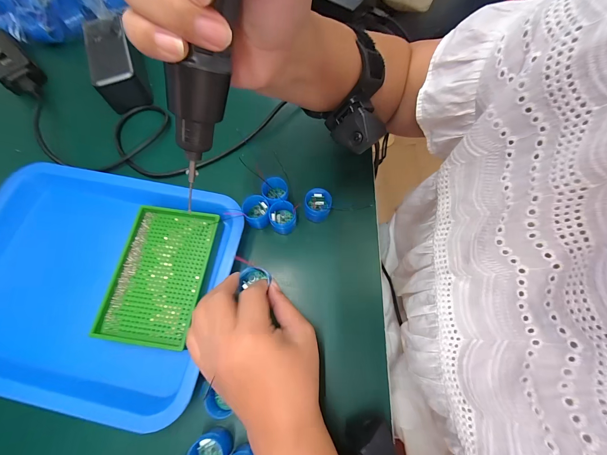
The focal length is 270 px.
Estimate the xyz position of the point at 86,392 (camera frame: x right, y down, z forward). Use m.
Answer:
(-0.196, 0.150, 0.248)

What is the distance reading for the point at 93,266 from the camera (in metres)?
0.329

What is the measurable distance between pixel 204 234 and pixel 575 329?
305mm

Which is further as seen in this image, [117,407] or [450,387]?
[117,407]

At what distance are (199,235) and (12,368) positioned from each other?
20.4cm

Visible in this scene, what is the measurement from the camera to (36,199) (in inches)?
12.54

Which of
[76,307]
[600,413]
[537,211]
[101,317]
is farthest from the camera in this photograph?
[76,307]

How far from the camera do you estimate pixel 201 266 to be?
11.29 inches

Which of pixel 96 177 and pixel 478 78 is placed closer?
pixel 478 78

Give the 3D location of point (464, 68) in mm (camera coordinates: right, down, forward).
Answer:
(128, -126, 217)

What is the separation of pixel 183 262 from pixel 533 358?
0.298m

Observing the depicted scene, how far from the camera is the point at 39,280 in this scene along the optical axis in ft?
1.005

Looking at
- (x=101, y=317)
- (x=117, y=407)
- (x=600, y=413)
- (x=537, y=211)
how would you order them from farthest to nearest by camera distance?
(x=101, y=317) → (x=117, y=407) → (x=537, y=211) → (x=600, y=413)

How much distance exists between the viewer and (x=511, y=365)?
0.178 meters

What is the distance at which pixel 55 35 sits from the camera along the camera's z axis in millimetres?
426

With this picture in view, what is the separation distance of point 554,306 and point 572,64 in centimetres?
14.3

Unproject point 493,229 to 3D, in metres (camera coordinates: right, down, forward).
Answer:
(0.137, 0.002, 0.197)

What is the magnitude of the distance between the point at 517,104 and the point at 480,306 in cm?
14.6

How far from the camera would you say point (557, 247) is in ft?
0.574

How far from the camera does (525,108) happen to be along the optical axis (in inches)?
7.10

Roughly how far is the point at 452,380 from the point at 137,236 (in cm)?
32.5

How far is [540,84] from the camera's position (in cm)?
17.0

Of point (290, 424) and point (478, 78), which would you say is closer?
point (290, 424)
